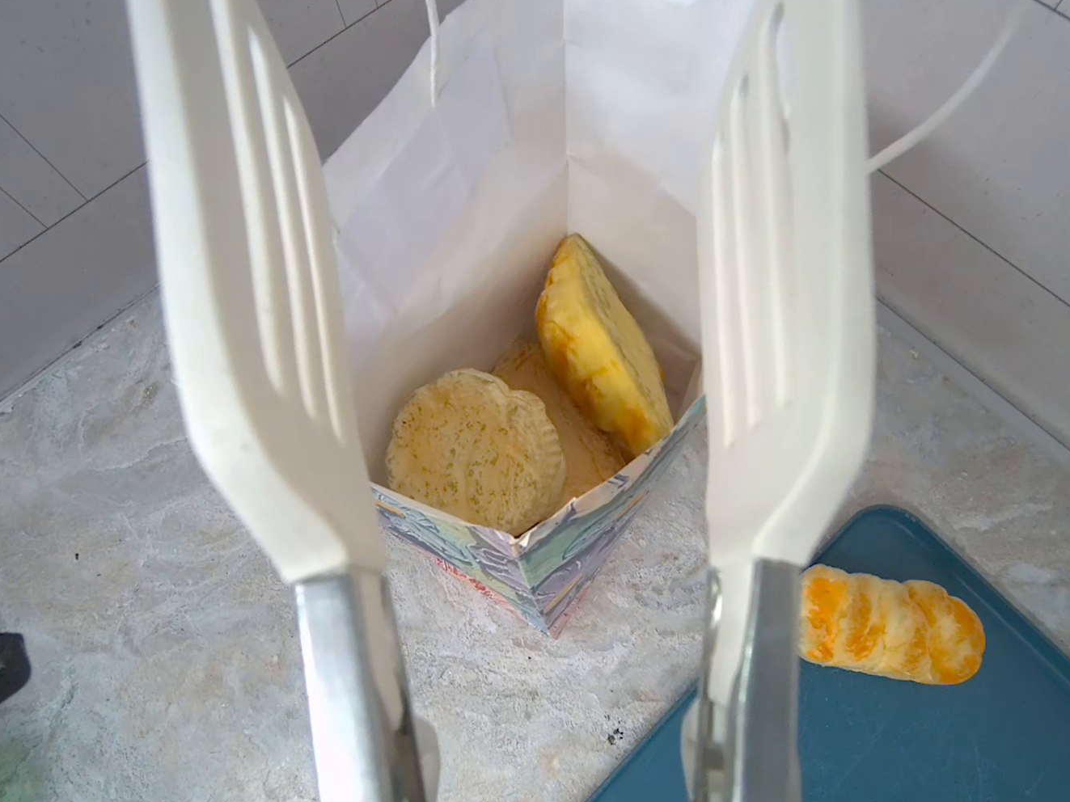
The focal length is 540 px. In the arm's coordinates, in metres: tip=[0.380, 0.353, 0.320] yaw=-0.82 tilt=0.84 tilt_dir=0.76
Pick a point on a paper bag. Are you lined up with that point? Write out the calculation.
Paper bag: at (488, 169)
Where the gripper would land if it went straight down: (565, 730)
Error right in the picture ~ -0.036 m
Error up in the picture ~ 0.252 m
Picture right, in the arm's axes = (cos(yaw), sin(yaw)) = (cos(-0.82), sin(-0.82)) = (0.682, -0.731)
Picture up, in the arm's axes = (-sin(yaw), cos(yaw)) = (0.731, 0.682)
Move = error right * picture right + error up * picture up = -0.036 * (0.682, -0.731) + 0.252 * (0.731, 0.682) = (0.160, 0.198) m
Goal = tip + move = (0.380, 0.353) + (0.160, 0.198) = (0.540, 0.551) m
Length of the move = sqrt(0.160**2 + 0.198**2) = 0.255 m
Lined up (within 0.02 m)? 0.255 >= 0.02, so no
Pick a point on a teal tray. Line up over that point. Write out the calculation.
Teal tray: at (949, 795)
Where the gripper would land if it went straight down: (565, 730)
Error right in the picture ~ 0.249 m
Error up in the picture ~ -0.038 m
Picture right, in the arm's axes = (cos(yaw), sin(yaw)) = (cos(-0.82), sin(-0.82)) = (0.682, -0.731)
Picture up, in the arm's axes = (-sin(yaw), cos(yaw)) = (0.731, 0.682)
Move = error right * picture right + error up * picture up = 0.249 * (0.682, -0.731) + (-0.038) * (0.731, 0.682) = (0.142, -0.208) m
Goal = tip + move = (0.380, 0.353) + (0.142, -0.208) = (0.522, 0.145) m
Length of the move = sqrt(0.142**2 + (-0.208)**2) = 0.252 m
Lined up already (within 0.02 m)? 0.252 >= 0.02, so no
